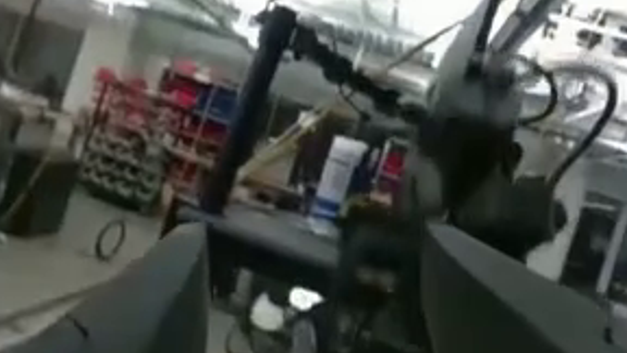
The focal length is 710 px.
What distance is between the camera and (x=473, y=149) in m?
0.497

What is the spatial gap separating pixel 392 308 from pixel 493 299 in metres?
0.680

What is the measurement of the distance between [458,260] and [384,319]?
673mm

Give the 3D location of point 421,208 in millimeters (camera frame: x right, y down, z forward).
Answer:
(73, 21, 496)

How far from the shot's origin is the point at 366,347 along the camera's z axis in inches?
29.64

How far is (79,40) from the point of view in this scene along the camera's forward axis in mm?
4537

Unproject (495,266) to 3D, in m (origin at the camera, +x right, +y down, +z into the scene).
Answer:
(0.023, 0.011, 0.092)

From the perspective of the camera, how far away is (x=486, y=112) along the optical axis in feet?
1.677

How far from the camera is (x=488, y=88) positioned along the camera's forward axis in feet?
1.691

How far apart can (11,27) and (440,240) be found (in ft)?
15.428

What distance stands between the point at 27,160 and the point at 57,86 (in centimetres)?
67.9

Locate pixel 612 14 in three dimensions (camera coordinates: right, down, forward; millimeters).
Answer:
(1793, -985, 4348)

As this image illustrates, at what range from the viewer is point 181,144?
15.011 feet

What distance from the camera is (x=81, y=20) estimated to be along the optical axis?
4.544 metres

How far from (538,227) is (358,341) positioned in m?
0.320

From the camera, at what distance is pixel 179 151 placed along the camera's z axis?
4568 millimetres

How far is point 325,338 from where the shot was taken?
0.799 metres

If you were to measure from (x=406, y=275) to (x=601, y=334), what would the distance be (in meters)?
0.677
